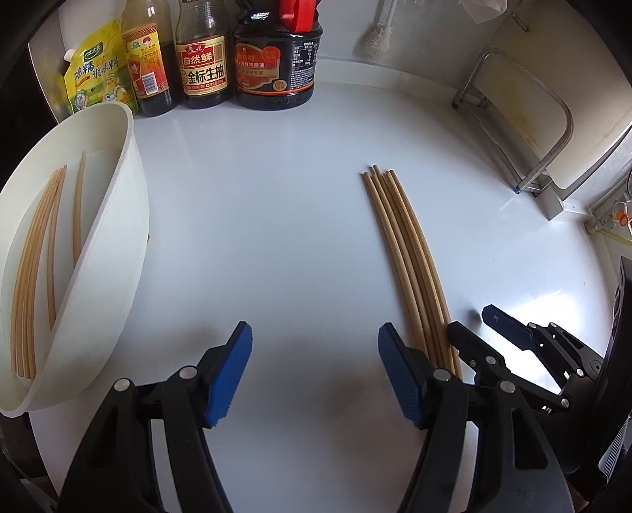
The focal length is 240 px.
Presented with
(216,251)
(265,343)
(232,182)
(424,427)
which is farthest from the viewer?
(232,182)

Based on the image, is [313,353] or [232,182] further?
[232,182]

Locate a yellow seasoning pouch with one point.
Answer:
(98,71)

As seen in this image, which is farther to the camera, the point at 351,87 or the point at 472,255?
the point at 351,87

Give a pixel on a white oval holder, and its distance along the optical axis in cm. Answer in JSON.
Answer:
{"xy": [115, 252], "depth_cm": 9.8}

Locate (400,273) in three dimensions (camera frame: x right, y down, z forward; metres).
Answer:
(0.065, 0.007, 0.177)

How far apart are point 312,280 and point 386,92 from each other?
33.6 centimetres

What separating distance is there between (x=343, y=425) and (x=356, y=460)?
1.18 inches

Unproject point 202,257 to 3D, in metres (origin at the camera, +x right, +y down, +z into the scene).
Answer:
(-0.083, -0.005, 0.164)

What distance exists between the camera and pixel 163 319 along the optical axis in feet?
0.466

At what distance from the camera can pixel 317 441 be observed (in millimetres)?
125

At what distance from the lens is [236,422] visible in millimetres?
124

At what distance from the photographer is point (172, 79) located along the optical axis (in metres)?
0.196

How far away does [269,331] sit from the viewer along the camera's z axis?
151mm

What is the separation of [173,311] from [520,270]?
0.339 metres

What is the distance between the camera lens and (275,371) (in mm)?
141

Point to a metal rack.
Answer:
(525,130)

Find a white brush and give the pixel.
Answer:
(379, 35)

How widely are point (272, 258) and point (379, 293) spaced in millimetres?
81

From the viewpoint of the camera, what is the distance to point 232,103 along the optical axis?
0.805 ft

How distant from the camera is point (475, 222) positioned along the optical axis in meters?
0.216
